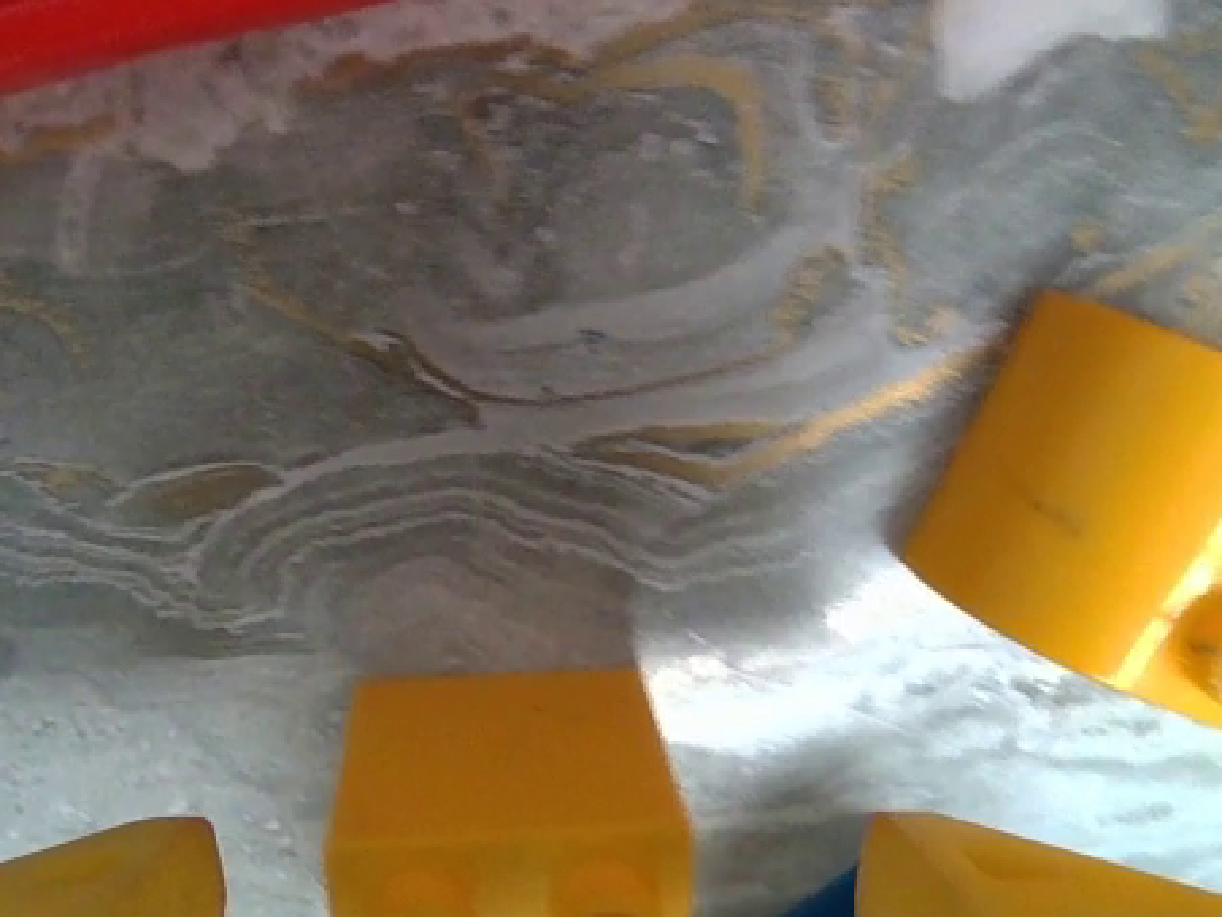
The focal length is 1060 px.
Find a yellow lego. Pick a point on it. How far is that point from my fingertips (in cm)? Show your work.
Where the fingertips would meet: at (536, 877), depth ≈ 9.3 cm
Yellow lego: at (512, 842), depth ≈ 8.9 cm
Ahead = object depth - fingertip depth = 8.9 - 9.3 = -0.4 cm
Right of the fingertips ≈ -0.2 cm
Down from the fingertips ≈ -0.4 cm
Total distance = sqrt(ahead^2 + right^2 + down^2) = sqrt((-0.4)^2 + (-0.2)^2 + (-0.4)^2) = 0.6 cm
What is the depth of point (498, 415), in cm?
10.7
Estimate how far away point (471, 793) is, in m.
0.095
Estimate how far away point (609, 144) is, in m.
0.100
